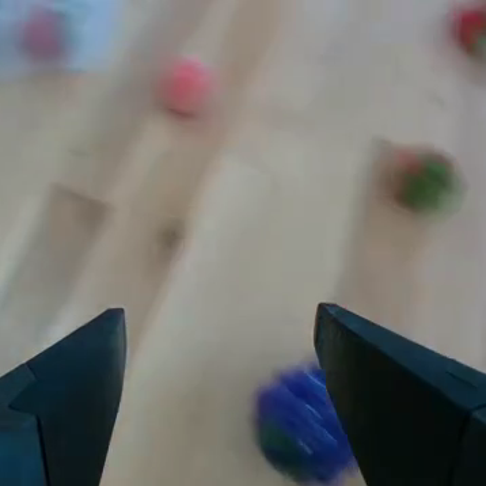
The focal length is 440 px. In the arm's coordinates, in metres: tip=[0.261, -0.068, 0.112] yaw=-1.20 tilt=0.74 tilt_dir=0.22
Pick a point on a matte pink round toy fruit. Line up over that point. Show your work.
Matte pink round toy fruit: pixel (188, 82)
Going straight down, the gripper lands at: (164, 376)
Error right in the picture ≈ 0.008 m
Error up in the picture ≈ 0.166 m
Picture right, in the arm's axes = (cos(yaw), sin(yaw)) = (cos(-1.20), sin(-1.20)) = (0.362, -0.932)
Picture up, in the arm's axes = (-sin(yaw), cos(yaw)) = (0.932, 0.362)
Move = error right * picture right + error up * picture up = 0.008 * (0.362, -0.932) + 0.166 * (0.932, 0.362) = (0.158, 0.053) m
Goal = tip + move = (0.261, -0.068) + (0.158, 0.053) = (0.419, -0.015) m
Length of the move = sqrt(0.158^2 + 0.053^2) = 0.167 m
Lined up before moving (within 0.02 m)? 0.167 >= 0.02, so no
